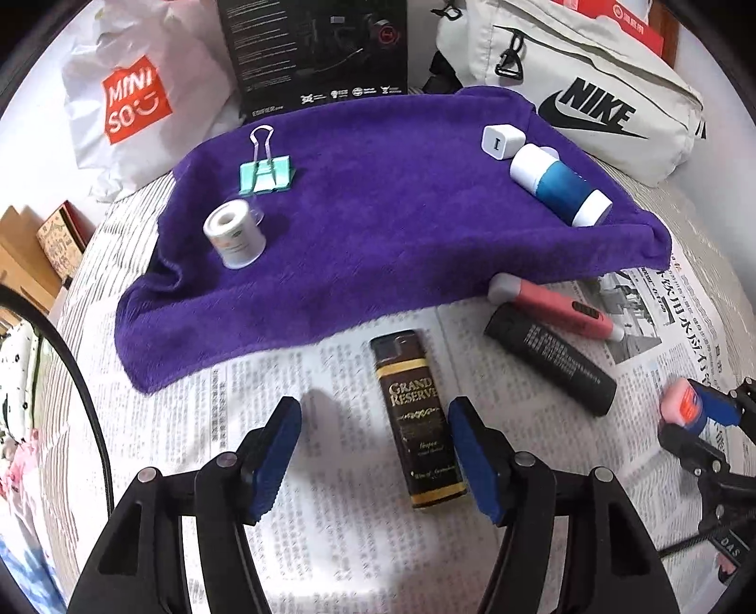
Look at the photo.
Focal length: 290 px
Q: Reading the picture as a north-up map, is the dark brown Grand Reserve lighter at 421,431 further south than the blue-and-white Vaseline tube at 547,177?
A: yes
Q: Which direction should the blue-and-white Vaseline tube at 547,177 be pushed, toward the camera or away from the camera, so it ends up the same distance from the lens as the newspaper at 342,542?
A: toward the camera
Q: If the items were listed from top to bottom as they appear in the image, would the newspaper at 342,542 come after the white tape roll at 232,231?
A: yes
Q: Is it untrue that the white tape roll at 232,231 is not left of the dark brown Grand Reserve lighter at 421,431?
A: yes
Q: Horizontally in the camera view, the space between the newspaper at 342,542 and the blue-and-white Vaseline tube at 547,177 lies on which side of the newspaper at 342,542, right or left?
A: right
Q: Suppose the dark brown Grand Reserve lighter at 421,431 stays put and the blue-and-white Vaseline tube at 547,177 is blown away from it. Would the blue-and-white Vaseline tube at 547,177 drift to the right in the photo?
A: yes
